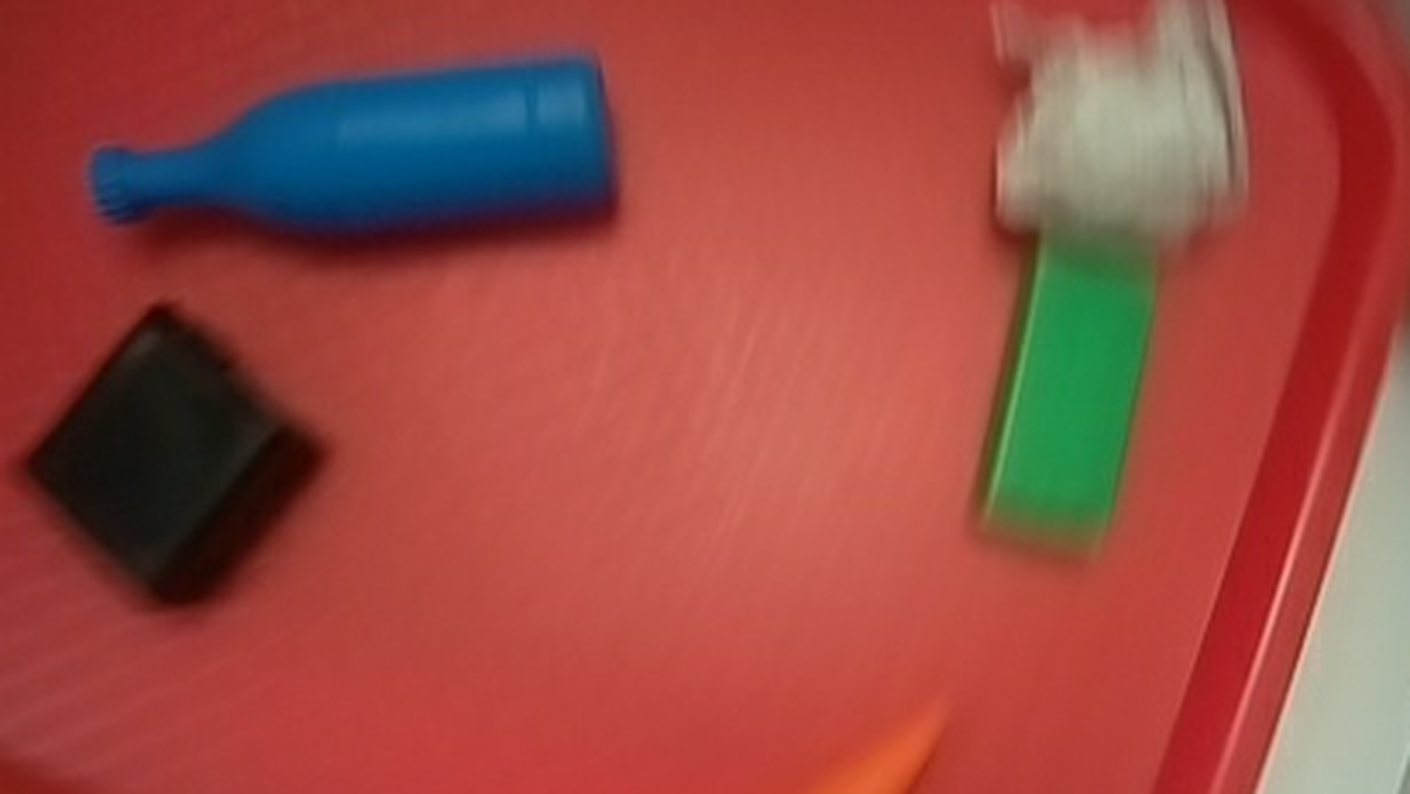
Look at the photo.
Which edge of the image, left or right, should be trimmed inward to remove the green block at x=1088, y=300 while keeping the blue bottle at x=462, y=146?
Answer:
right
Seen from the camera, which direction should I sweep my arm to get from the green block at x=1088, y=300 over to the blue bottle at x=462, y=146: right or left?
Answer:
left
